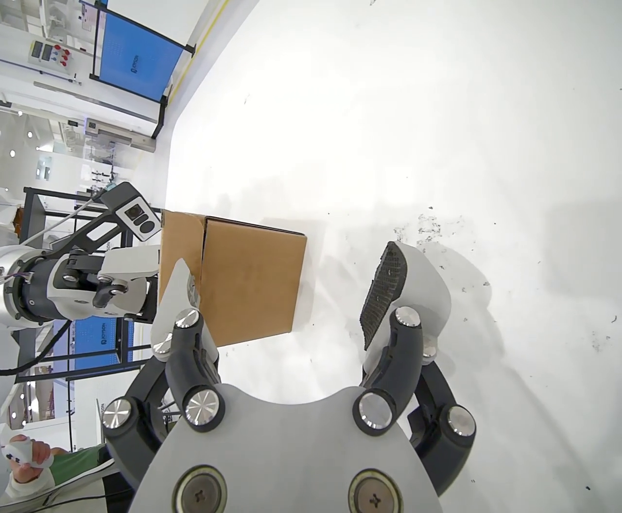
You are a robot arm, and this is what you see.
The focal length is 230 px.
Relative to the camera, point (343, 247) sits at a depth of 155 mm.
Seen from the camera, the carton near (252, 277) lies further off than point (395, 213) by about 25 mm.
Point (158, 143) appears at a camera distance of 3587 mm.
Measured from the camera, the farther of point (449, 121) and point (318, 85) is point (318, 85).
